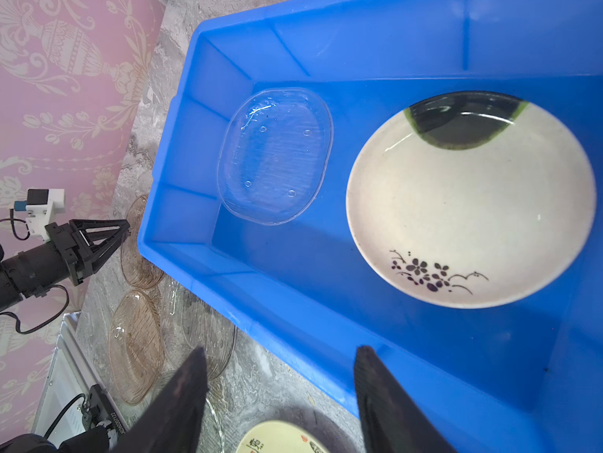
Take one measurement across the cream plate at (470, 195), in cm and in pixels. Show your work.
Actual span ~ 14.6 cm
Edge pixels: (471, 91), (471, 307)
Apparent span = 307 - 91 = 216 px
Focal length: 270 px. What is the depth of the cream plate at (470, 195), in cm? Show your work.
Depth = focal length * actual span / apparent span = 270 * 14.6 / 216 = 18.2 cm
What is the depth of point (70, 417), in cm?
52.0
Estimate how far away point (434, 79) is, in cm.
23.1
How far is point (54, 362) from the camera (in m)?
0.610
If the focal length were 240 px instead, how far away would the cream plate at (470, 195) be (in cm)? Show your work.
Depth = focal length * actual span / apparent span = 240 * 14.6 / 216 = 16.2 cm
